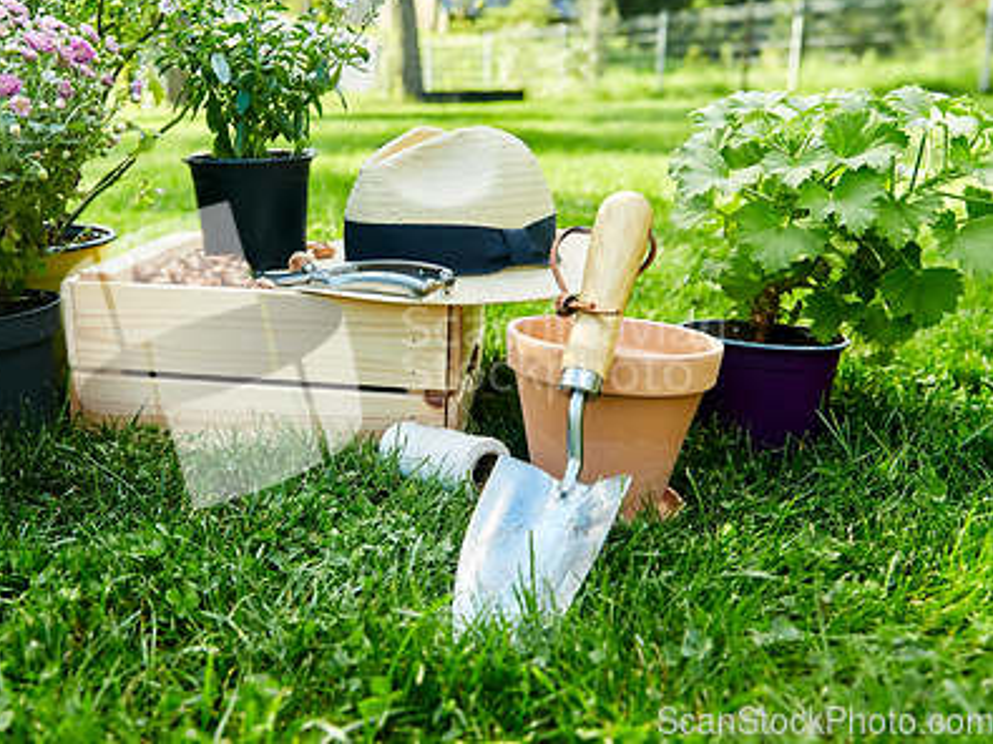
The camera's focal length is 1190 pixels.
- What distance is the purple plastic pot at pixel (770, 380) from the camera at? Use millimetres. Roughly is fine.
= 968
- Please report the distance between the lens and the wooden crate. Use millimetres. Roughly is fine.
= 1019
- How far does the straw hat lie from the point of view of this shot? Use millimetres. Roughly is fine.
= 1023
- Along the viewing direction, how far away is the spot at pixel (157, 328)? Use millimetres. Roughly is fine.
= 1027
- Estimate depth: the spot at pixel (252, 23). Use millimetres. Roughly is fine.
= 1137
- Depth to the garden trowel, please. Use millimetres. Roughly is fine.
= 834
